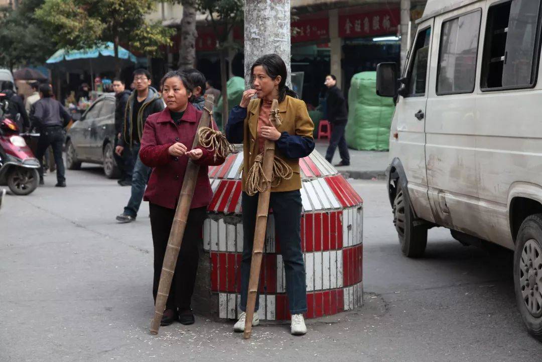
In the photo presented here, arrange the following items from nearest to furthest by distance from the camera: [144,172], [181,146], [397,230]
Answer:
[181,146] → [397,230] → [144,172]

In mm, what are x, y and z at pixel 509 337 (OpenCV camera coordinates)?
(1446, 947, 4957)

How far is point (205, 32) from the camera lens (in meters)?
29.2

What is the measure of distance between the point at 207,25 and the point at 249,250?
23475 mm

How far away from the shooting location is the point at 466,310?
562cm

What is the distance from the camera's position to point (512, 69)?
16.7ft

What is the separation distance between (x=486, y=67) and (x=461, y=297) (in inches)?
66.6

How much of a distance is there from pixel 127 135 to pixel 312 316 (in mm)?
4213

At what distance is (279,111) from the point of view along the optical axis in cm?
483

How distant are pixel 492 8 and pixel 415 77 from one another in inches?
65.6

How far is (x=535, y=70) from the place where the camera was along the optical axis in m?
4.73

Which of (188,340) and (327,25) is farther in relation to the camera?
(327,25)

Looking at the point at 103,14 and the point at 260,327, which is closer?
the point at 260,327

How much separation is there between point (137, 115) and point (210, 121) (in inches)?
135

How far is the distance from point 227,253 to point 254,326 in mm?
483

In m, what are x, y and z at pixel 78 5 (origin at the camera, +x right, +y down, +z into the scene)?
(-5.68, -5.18, 24.08)

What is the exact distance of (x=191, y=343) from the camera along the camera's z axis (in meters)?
4.87

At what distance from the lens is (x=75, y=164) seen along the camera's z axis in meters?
17.0

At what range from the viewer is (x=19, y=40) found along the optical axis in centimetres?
3459

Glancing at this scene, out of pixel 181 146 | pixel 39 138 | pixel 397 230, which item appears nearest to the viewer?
pixel 181 146

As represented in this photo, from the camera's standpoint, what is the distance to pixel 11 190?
12.7 metres

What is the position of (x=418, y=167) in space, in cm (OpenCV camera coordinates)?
(124, -11, 686)

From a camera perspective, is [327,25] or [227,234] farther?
[327,25]
